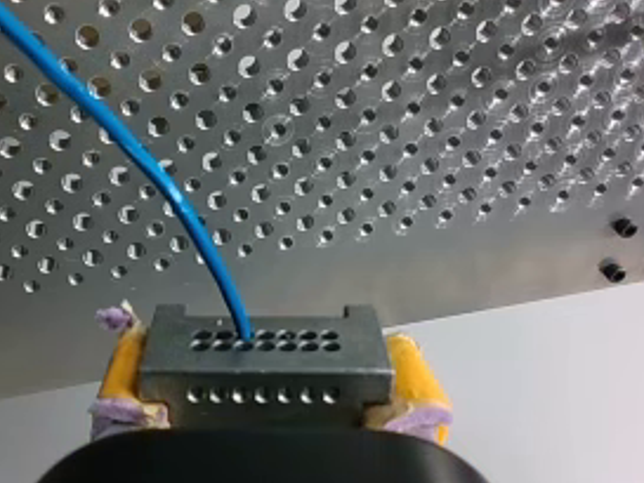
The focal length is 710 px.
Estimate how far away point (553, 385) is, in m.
0.678
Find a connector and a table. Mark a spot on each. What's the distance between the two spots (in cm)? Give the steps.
Connector: pixel (263, 359), depth ≈ 12.5 cm
Table: pixel (489, 123), depth ≈ 32.2 cm
Offset across the image ≈ 12.9 cm
Depth offset = 32.2 − 12.5 = 19.7 cm
Straight-line distance = √(offset across the image² + depth offset²) = √(12.9² + 19.7²) = 23.5 cm
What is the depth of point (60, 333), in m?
0.348
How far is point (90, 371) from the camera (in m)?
0.365
